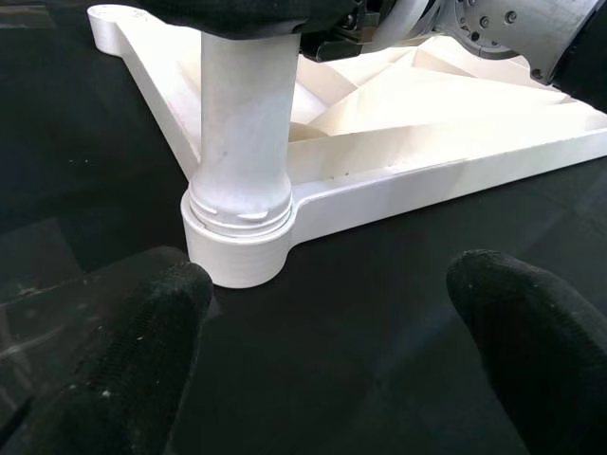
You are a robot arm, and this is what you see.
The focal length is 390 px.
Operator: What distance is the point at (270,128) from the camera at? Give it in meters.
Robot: The depth of the point at (270,128) is 0.152 meters.
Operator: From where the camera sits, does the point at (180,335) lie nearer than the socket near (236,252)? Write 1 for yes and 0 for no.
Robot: 1
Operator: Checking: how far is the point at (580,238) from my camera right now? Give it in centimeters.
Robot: The depth of the point at (580,238) is 28.6 centimeters.
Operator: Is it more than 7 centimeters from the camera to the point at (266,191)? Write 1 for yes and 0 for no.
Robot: 1
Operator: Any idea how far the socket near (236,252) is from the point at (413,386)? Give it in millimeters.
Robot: Straight-line distance, the socket near (236,252) to the point at (413,386): 101 millimeters.
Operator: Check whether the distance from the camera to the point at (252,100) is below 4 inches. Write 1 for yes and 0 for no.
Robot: 0
